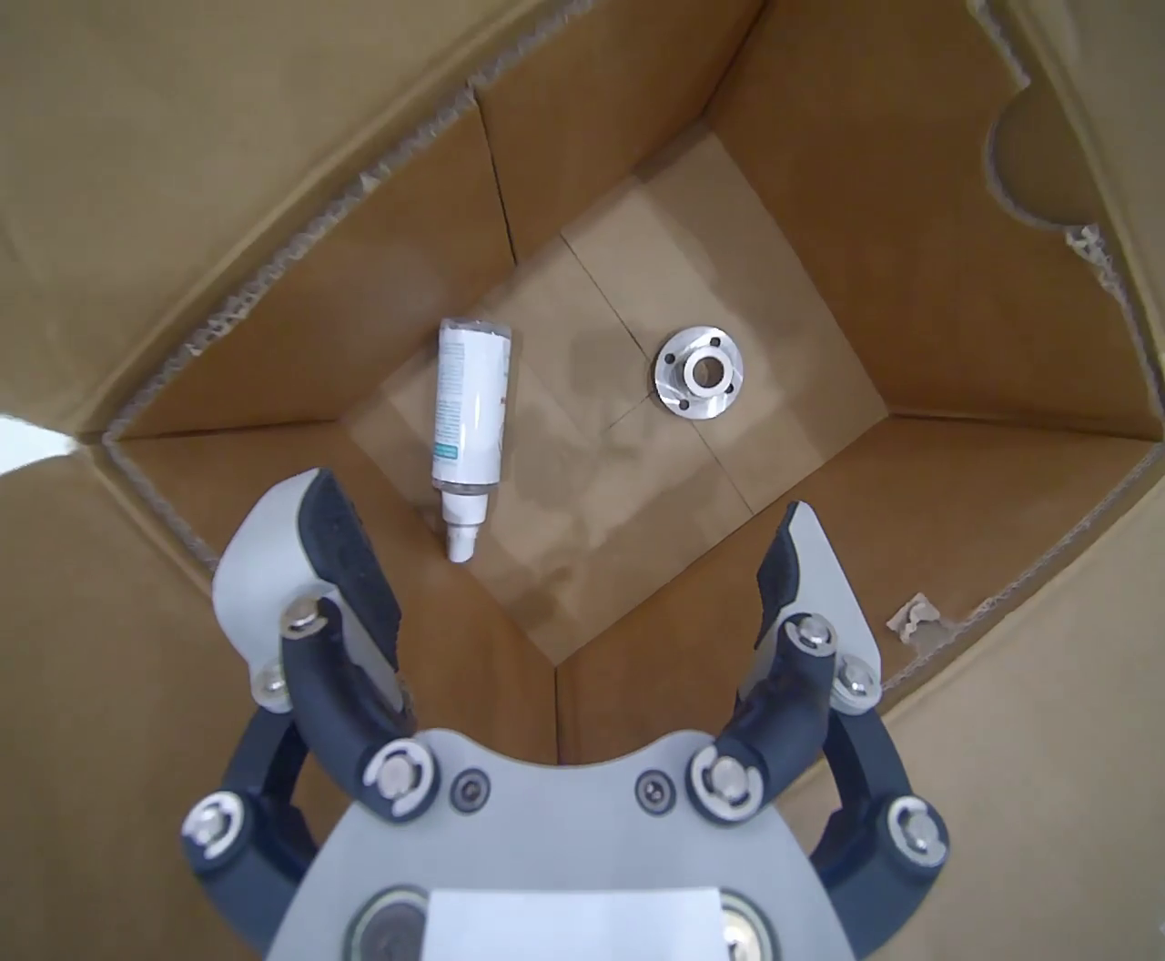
How wide does the white spray bottle measure? 3.8 cm
How much length does the white spray bottle have? 14.1 cm
What's the z-distance of the flange from the camera? 27.2 cm
